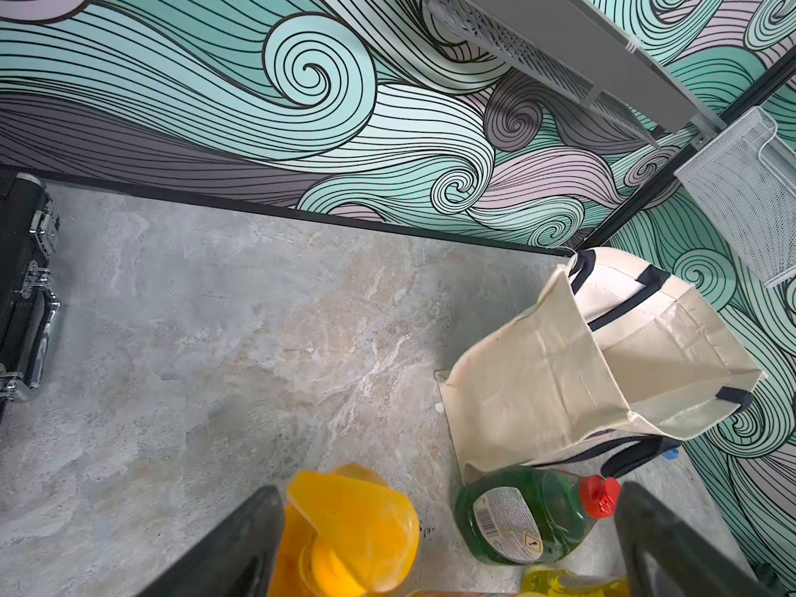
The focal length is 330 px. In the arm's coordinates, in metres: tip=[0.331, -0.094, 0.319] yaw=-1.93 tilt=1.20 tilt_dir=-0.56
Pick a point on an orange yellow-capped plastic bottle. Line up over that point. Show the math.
Orange yellow-capped plastic bottle: at (350, 536)
Where the gripper would land: (394, 519)
Offset right in the picture ≈ -0.015 m
Offset up in the picture ≈ -0.006 m
Picture right, in the arm's axes = (cos(yaw), sin(yaw)) = (cos(-1.93), sin(-1.93)) = (-0.352, -0.936)
Picture up, in the arm's axes = (-sin(yaw), cos(yaw)) = (0.936, -0.352)
Move = offset right * picture right + offset up * picture up = -0.015 * (-0.352, -0.936) + (-0.006) * (0.936, -0.352) = (0.000, 0.016) m
Target = tip + move = (0.331, -0.094) + (0.000, 0.016) = (0.331, -0.078) m
Length of the move = sqrt(0.000^2 + 0.016^2) = 0.016 m
Lined up before moving (within 0.02 m)? 0.016 < 0.02, so yes
